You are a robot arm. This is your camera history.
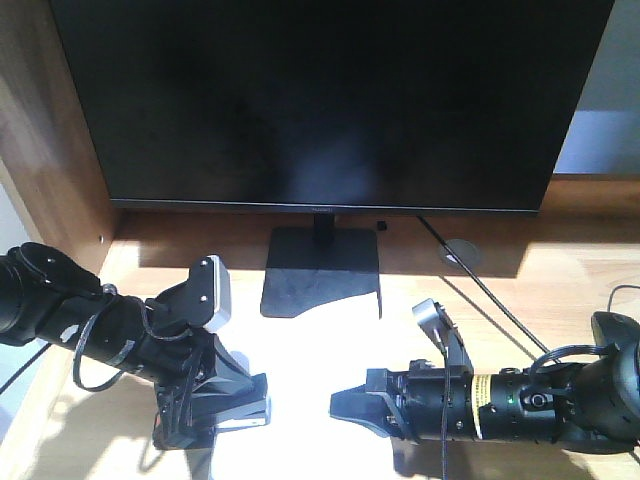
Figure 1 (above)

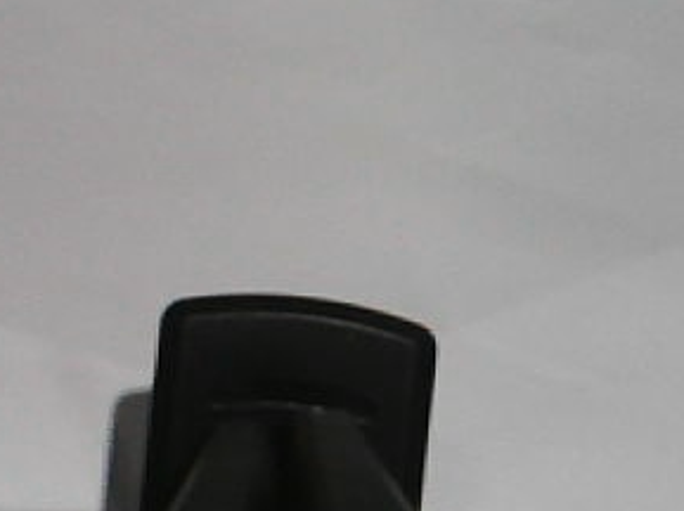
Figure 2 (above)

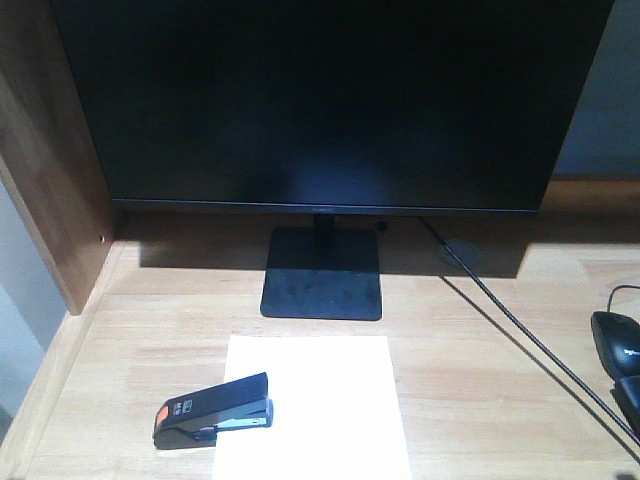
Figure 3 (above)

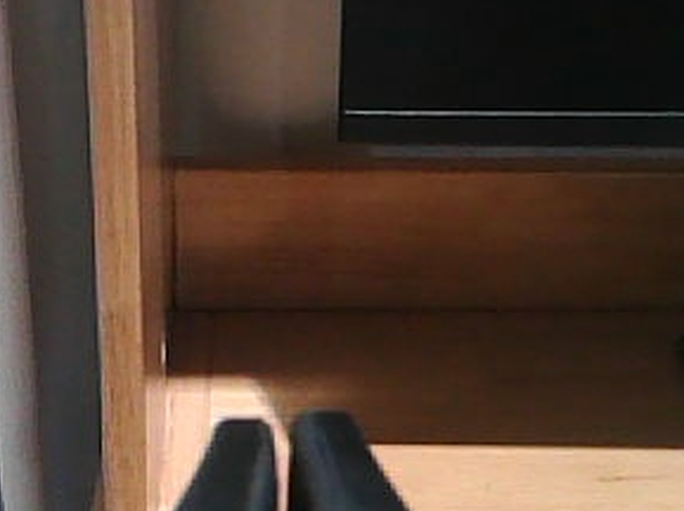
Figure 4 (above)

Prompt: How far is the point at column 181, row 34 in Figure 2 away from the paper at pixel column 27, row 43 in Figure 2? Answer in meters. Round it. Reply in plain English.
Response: The distance from the point at column 181, row 34 in Figure 2 to the paper at pixel column 27, row 43 in Figure 2 is 0.03 metres.

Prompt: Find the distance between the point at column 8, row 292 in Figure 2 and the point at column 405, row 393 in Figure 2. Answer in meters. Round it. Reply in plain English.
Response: The straight-line distance between the point at column 8, row 292 in Figure 2 and the point at column 405, row 393 in Figure 2 is 0.11 metres.

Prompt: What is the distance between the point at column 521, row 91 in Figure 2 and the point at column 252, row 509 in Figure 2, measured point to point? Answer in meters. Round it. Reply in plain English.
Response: The real-world distance between the point at column 521, row 91 in Figure 2 and the point at column 252, row 509 in Figure 2 is approximately 0.16 metres.

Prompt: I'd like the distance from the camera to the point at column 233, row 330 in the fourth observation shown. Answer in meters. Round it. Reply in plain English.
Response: Relative to the camera, the point at column 233, row 330 in the fourth observation shown sits at a depth of 0.61 metres.

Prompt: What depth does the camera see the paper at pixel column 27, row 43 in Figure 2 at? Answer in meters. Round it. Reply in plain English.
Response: The distance between the lens and the paper at pixel column 27, row 43 in Figure 2 is 0.23 metres.

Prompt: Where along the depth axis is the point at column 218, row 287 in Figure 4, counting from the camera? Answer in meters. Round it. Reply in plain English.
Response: Relative to the camera, the point at column 218, row 287 in Figure 4 sits at a depth of 0.62 metres.

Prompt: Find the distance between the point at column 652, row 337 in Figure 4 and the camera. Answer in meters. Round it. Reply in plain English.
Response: The camera is separated from the point at column 652, row 337 in Figure 4 by 0.62 metres.

